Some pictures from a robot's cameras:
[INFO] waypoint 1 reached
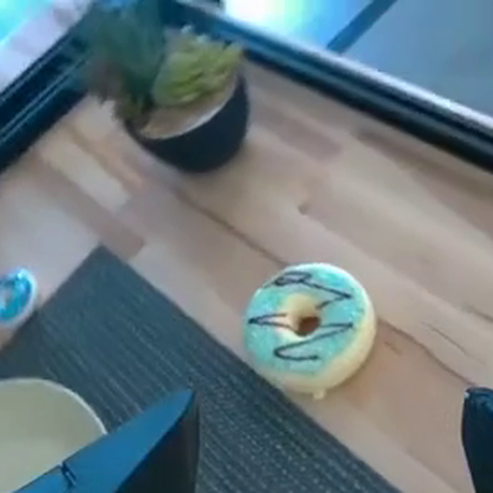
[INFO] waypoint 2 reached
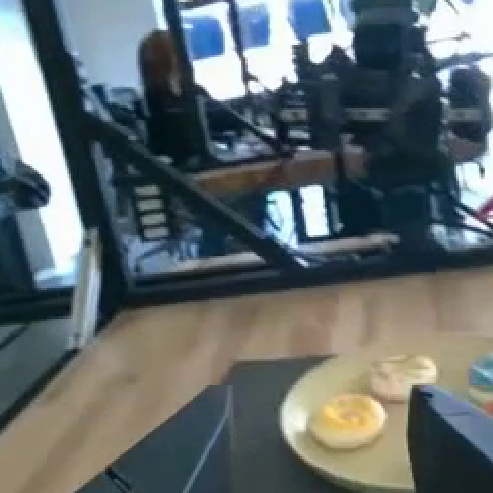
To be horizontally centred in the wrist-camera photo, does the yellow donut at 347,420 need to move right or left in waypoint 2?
Left.
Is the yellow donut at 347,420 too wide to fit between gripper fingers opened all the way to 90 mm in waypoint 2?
Nope.
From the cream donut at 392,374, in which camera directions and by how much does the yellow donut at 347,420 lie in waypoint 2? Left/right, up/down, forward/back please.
38 mm to the left, then 27 mm down, then 44 mm back.
